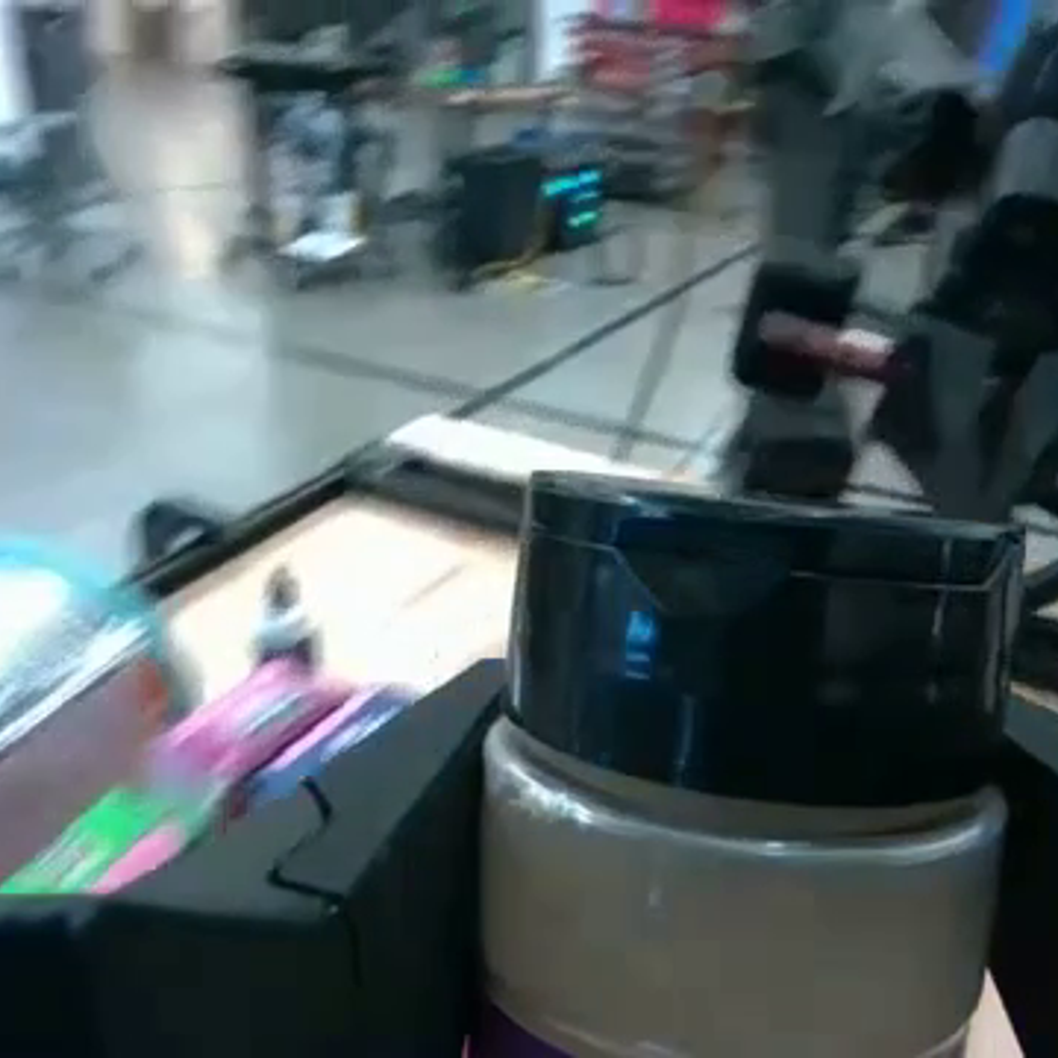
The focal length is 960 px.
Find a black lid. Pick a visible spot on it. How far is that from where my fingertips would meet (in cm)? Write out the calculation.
Where the fingertips would meet: pixel (722, 705), depth ≈ 11.0 cm
Black lid: pixel (759, 650), depth ≈ 7.2 cm
Ahead = object depth − fingertip depth = 7.2 − 11.0 = -3.8 cm
Right of the fingertips ≈ -0.1 cm
Down from the fingertips ≈ -1.1 cm
Straight-line distance = √(ahead² + right² + down²) = √((-3.8)² + (-0.1)² + (-1.1)²) = 4.0 cm
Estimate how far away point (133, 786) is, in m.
0.344
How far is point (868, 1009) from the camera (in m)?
0.072
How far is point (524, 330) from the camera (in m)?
4.094
